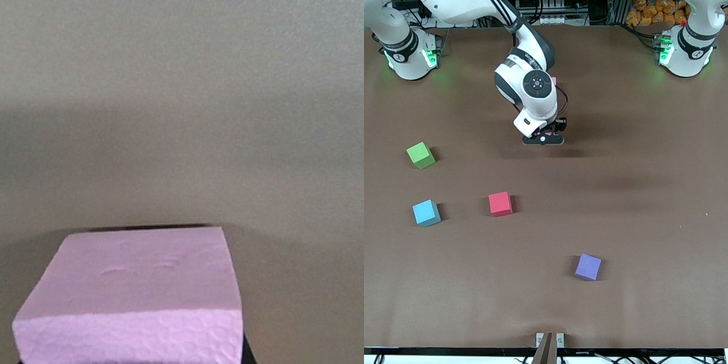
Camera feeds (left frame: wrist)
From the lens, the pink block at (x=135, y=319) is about 111 millimetres away.
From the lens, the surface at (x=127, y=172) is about 177 millimetres away.
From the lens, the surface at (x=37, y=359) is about 115 millimetres away.
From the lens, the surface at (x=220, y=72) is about 165 millimetres away.
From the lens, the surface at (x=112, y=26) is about 161 millimetres away.
